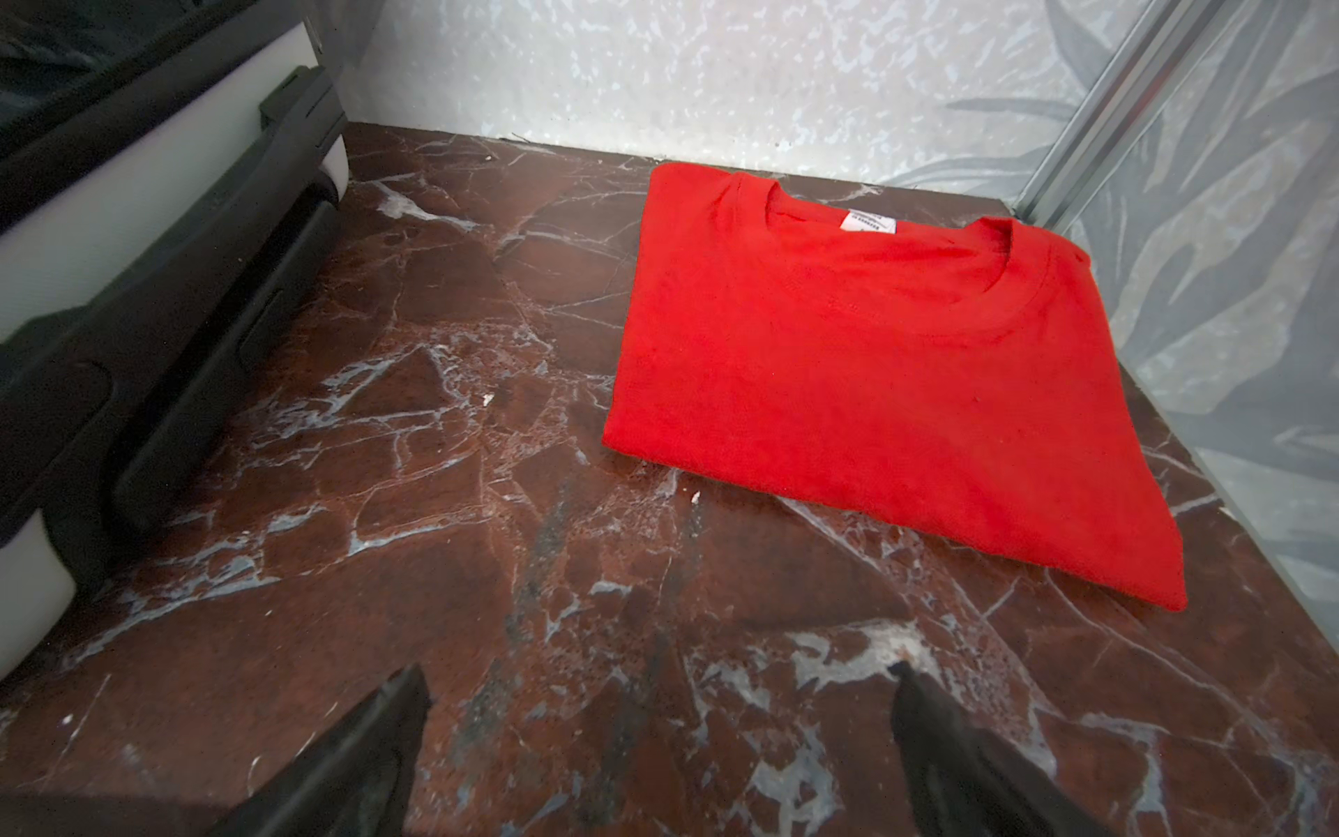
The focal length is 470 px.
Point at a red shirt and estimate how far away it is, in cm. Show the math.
Pixel: (869, 377)
Opposite edges: (634, 283), (1133, 426)
Size in the image = sqrt((1133 - 634)**2 + (426 - 283)**2) = 519 px
Physical size ~ 24.8 cm
Distance from the camera = focal length * physical size / size in the image = 470 * 24.8 / 519 = 22.5 cm
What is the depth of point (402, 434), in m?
0.200
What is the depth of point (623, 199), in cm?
32.7
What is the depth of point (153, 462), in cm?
15.0
